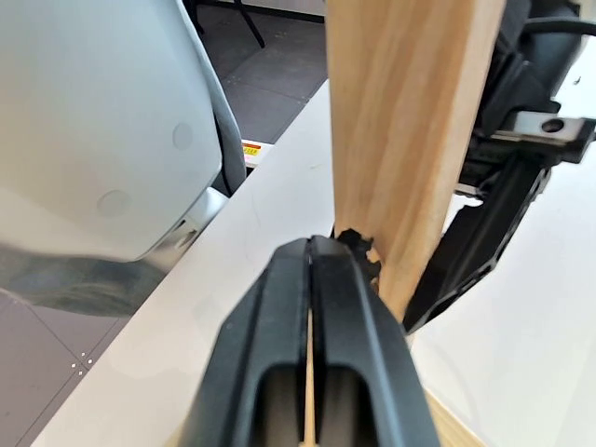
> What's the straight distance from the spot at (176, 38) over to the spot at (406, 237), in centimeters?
20.4
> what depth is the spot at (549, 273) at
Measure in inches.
8.7
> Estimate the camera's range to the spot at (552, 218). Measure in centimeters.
24.1
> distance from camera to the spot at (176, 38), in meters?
0.191
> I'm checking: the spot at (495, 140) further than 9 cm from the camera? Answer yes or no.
Yes
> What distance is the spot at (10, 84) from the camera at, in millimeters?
119
